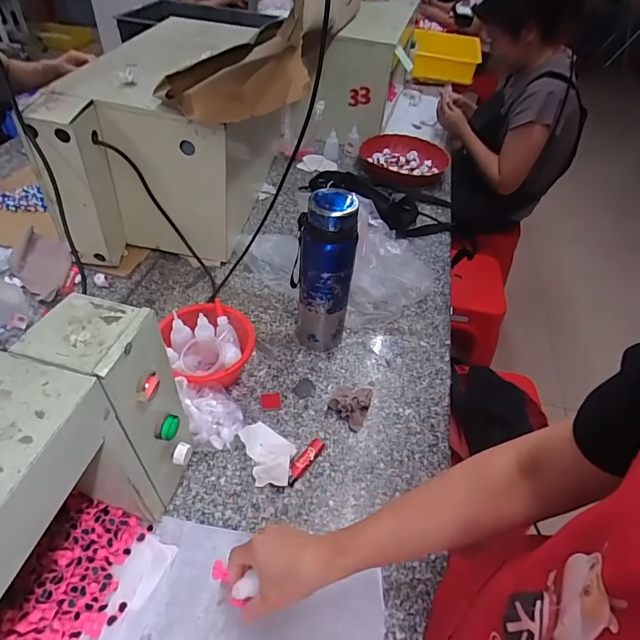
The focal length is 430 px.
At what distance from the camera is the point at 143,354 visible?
0.397m

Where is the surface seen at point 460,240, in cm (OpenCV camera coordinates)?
(45.0, -25.3, 136.8)

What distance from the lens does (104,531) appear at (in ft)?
1.591

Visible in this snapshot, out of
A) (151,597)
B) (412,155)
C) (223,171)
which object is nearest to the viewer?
(151,597)

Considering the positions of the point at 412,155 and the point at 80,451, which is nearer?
the point at 80,451

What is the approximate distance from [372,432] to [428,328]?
24.9 centimetres

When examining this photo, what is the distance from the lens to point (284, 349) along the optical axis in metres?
0.737

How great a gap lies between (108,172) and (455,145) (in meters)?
1.018

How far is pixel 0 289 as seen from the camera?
71.5cm

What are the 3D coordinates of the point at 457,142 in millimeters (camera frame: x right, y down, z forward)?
(426, -551, 1325)

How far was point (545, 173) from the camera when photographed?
1260 mm

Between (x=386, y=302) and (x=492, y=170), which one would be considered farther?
(x=492, y=170)

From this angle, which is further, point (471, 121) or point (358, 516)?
point (471, 121)

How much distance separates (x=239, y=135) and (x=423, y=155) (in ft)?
1.641

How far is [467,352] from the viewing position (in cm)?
130.6

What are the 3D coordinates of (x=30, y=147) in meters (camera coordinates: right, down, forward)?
(-0.442, -0.263, 0.653)

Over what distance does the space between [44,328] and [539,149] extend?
126.4cm

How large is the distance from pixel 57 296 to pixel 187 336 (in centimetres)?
28.9

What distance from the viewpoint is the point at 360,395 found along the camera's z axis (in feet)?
2.157

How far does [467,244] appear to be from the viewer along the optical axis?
54.65 inches

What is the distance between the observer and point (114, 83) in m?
0.733

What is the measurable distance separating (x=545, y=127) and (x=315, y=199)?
0.877 metres

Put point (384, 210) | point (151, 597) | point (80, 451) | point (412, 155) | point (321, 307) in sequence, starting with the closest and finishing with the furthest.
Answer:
point (80, 451) → point (151, 597) → point (321, 307) → point (384, 210) → point (412, 155)
